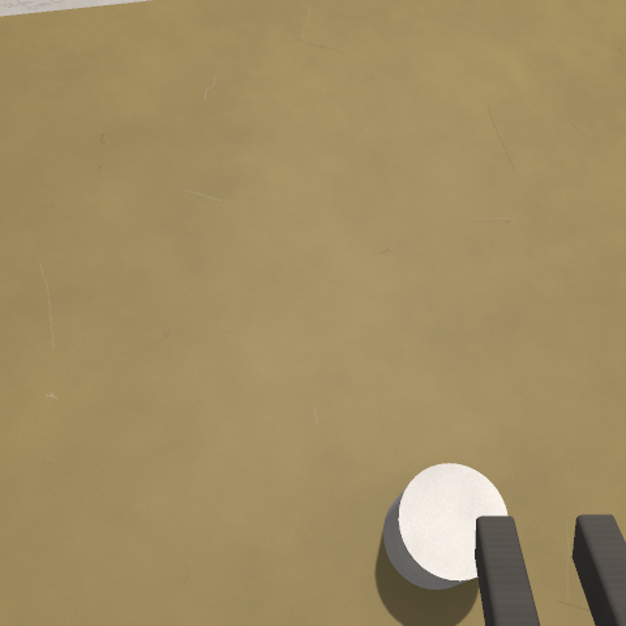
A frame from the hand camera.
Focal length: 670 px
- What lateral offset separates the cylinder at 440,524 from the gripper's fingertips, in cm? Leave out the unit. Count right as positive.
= -1.6
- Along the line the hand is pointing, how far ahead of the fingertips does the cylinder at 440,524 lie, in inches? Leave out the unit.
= 3.4
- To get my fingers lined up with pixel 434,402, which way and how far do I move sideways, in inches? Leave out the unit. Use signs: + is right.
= -0.5
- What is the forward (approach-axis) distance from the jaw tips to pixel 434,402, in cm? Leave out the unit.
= 15.8
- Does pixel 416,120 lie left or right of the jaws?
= left
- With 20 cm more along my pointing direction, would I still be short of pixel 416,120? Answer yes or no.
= yes
